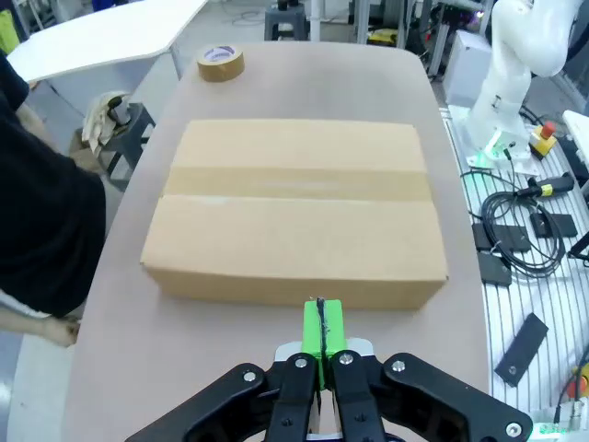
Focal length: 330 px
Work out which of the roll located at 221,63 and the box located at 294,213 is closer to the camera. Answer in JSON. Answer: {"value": "box"}
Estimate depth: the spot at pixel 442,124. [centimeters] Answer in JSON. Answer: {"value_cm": 62.5}
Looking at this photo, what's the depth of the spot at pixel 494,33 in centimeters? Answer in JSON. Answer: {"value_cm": 57.9}
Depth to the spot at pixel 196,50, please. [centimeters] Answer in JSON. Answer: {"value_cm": 257.2}
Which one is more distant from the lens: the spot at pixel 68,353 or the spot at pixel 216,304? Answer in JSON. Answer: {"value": "spot at pixel 68,353"}
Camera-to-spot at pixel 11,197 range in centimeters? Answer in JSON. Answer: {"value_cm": 41.0}
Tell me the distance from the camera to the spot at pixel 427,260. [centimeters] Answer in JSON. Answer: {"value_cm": 35.5}
